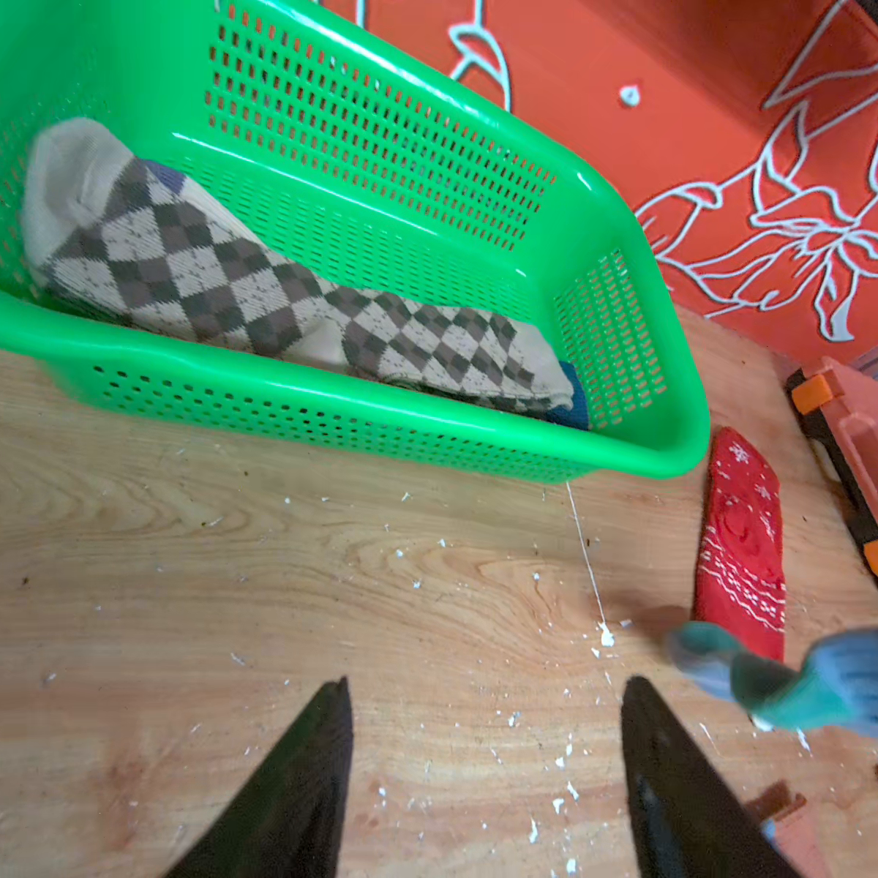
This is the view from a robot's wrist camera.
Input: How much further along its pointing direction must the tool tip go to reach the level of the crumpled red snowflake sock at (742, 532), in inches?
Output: 10.4 inches
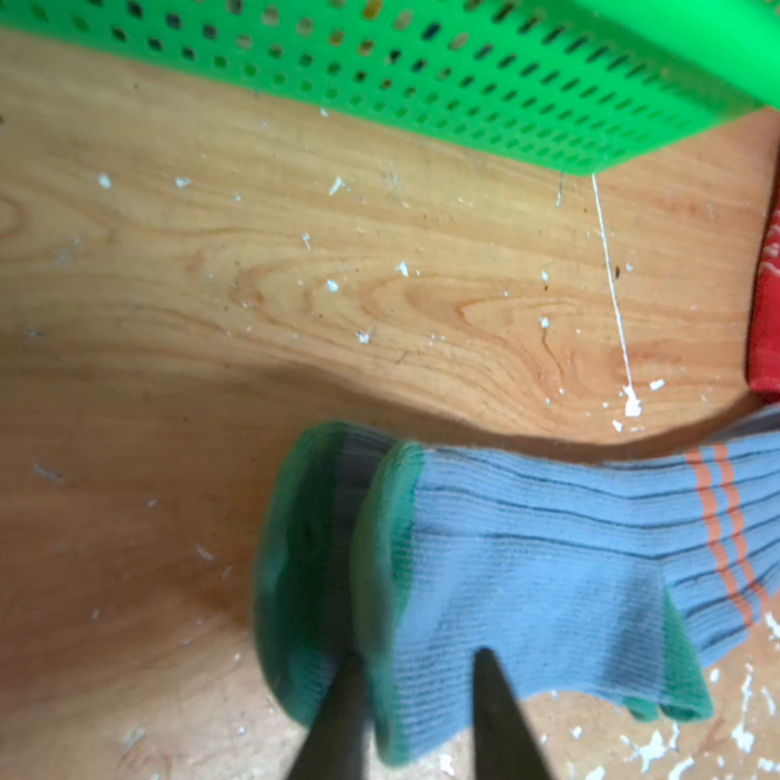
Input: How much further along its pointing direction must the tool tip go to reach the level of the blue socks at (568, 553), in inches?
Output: 2.3 inches
